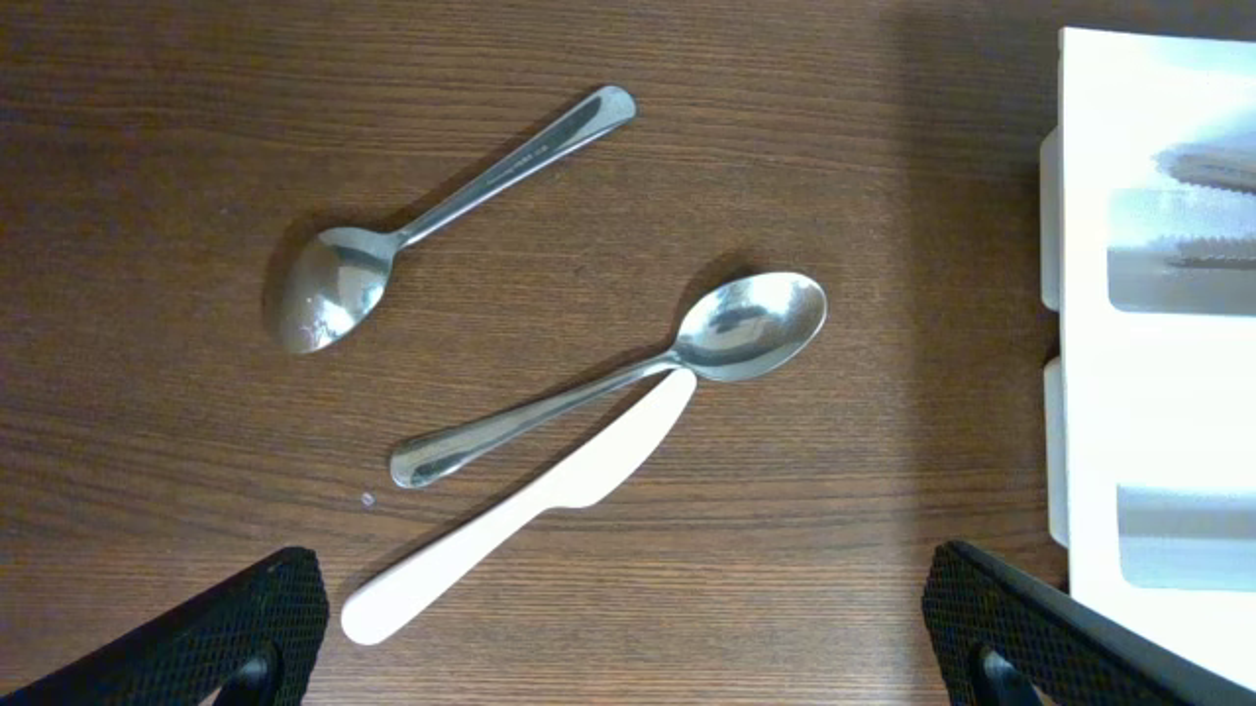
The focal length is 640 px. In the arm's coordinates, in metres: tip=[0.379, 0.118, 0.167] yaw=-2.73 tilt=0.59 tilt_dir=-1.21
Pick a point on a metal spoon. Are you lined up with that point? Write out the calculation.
Metal spoon: at (756, 320)
Where the gripper would land: (612, 491)
Offset right in the picture ≈ 0.062 m
Offset up in the picture ≈ 0.074 m
Picture right, in the arm's axes = (cos(yaw), sin(yaw)) = (cos(-2.73), sin(-2.73)) = (-0.916, -0.400)
Picture up, in the arm's axes = (-sin(yaw), cos(yaw)) = (0.400, -0.916)
Move = offset right · picture right + offset up · picture up = 0.062 · (-0.916, -0.400) + 0.074 · (0.400, -0.916) = (-0.027, -0.093) m
New position = tip + move = (0.379, 0.118) + (-0.027, -0.093) = (0.352, 0.025) m
Distance to move = √((-0.027)² + (-0.093)²) = 0.097 m
Lined up (within 0.02 m)? 0.097 ≥ 0.02, so no
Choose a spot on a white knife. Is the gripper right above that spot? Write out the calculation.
White knife: at (395, 597)
Where the gripper would land: (612, 491)
Offset right in the picture ≈ -0.087 m
Offset up in the picture ≈ -0.043 m
Picture right, in the arm's axes = (cos(yaw), sin(yaw)) = (cos(-2.73), sin(-2.73)) = (-0.916, -0.400)
Picture up, in the arm's axes = (-sin(yaw), cos(yaw)) = (0.400, -0.916)
Move = offset right · picture right + offset up · picture up = -0.087 · (-0.916, -0.400) + (-0.043) · (0.400, -0.916) = (0.062, 0.074) m
New position = tip + move = (0.379, 0.118) + (0.062, 0.074) = (0.441, 0.192) m
Distance to move = √(0.062² + 0.074²) = 0.097 m
Lined up (within 0.02 m)? 0.097 ≥ 0.02, so no
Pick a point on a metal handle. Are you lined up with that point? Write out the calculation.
Metal handle: at (603, 110)
Where the gripper would land: (612, 491)
Offset right in the picture ≈ -0.006 m
Offset up in the picture ≈ 0.169 m
Picture right, in the arm's axes = (cos(yaw), sin(yaw)) = (cos(-2.73), sin(-2.73)) = (-0.916, -0.400)
Picture up, in the arm's axes = (-sin(yaw), cos(yaw)) = (0.400, -0.916)
Move = offset right · picture right + offset up · picture up = -0.006 · (-0.916, -0.400) + 0.169 · (0.400, -0.916) = (0.073, -0.152) m
New position = tip + move = (0.379, 0.118) + (0.073, -0.152) = (0.452, -0.034) m
Distance to move = √(0.073² + (-0.152)²) = 0.169 m
Lined up (within 0.02 m)? 0.169 ≥ 0.02, so no
